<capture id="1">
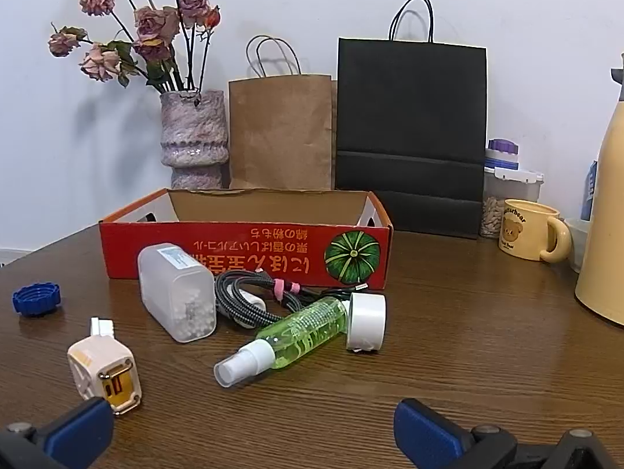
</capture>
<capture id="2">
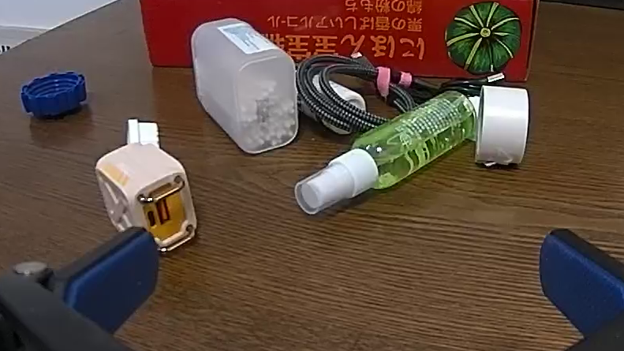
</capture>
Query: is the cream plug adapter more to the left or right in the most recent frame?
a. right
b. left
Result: b.
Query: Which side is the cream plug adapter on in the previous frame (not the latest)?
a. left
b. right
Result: a.
